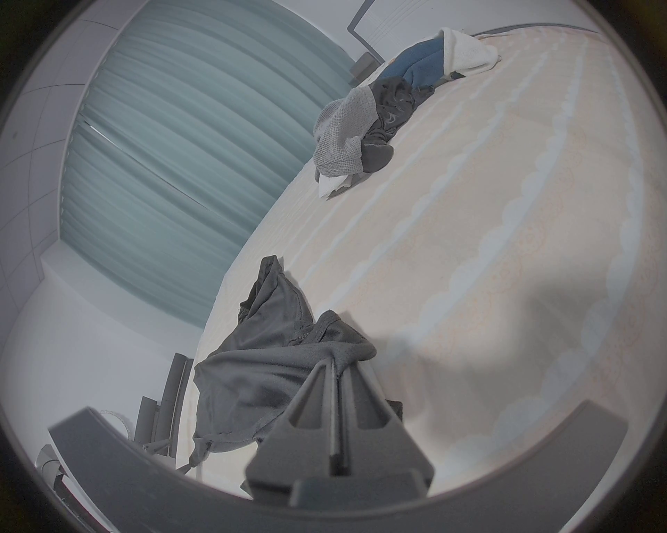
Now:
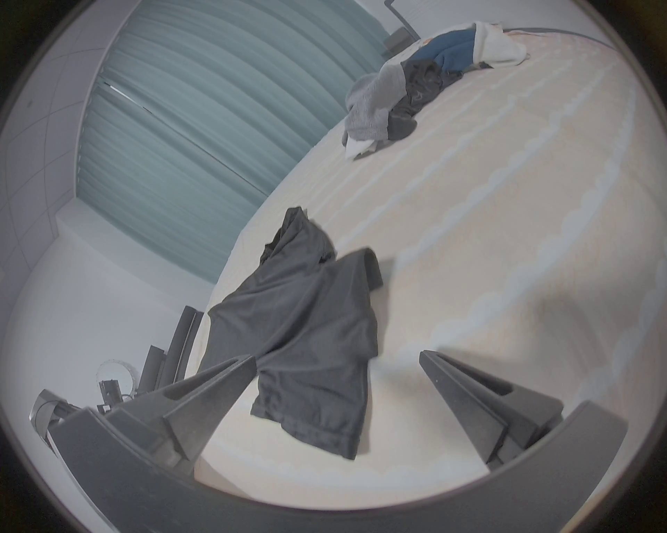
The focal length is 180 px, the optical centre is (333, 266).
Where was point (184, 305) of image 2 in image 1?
[174, 352]
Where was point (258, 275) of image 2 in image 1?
[238, 336]
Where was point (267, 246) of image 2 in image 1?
[242, 305]
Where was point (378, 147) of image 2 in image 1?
[354, 181]
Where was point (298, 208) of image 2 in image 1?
[273, 258]
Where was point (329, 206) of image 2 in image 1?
[305, 256]
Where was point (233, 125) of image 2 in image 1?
[210, 166]
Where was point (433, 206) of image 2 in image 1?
[432, 262]
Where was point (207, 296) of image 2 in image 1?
[195, 345]
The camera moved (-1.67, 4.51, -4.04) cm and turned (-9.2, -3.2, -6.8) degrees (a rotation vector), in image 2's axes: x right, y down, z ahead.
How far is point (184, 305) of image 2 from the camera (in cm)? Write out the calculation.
Match in image 1: (174, 352)
Lens distortion: too large to triangulate
Depth ≈ 187.5 cm
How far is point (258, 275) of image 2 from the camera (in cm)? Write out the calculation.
Match in image 1: (238, 336)
Lens distortion: too large to triangulate
Depth ≈ 39.6 cm
